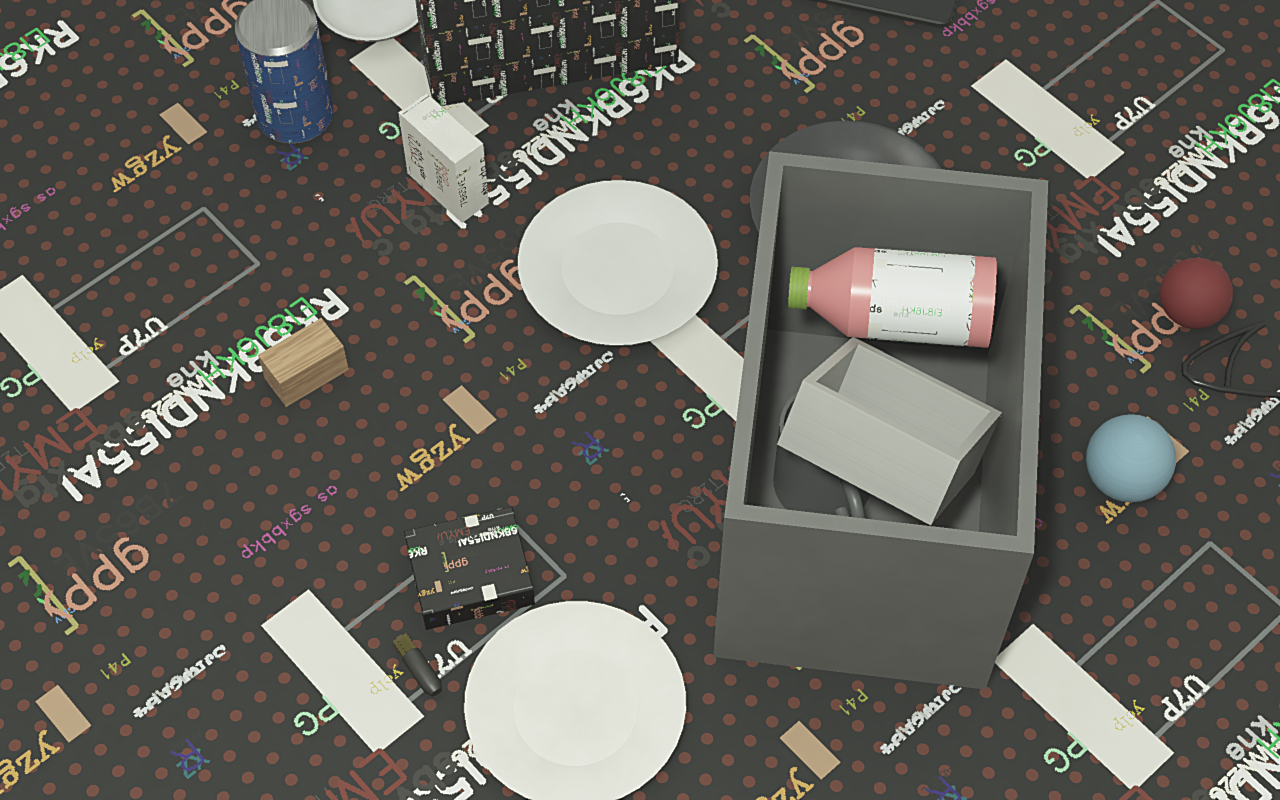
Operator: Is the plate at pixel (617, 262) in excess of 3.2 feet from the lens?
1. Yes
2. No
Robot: 1. Yes
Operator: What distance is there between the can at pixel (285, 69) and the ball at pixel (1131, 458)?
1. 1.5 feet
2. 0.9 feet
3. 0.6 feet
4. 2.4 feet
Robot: 4. 2.4 feet
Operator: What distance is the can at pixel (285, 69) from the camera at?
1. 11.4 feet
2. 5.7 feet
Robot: 2. 5.7 feet
